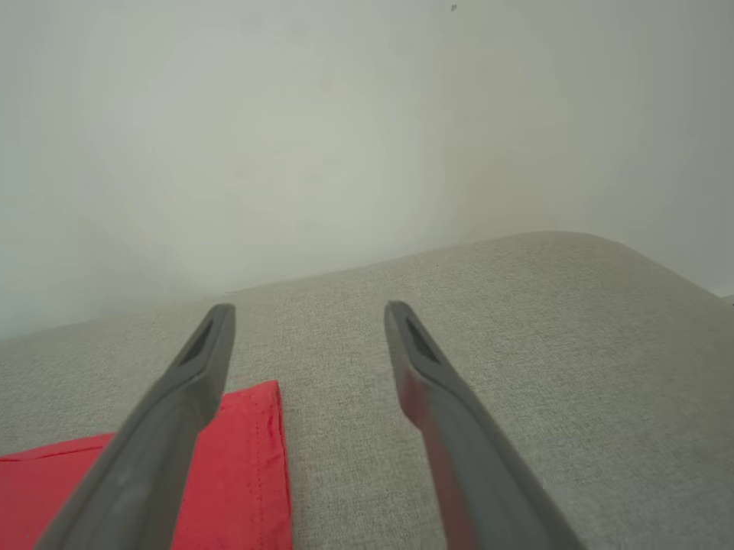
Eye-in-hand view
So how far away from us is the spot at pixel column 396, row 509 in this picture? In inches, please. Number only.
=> 6.2
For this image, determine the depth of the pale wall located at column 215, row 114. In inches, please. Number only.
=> 16.5
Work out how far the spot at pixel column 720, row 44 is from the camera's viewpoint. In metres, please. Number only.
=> 0.477
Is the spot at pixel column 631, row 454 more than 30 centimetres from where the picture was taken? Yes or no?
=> No
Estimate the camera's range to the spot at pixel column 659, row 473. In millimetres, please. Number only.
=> 167
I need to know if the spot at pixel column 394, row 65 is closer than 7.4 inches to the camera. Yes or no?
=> No
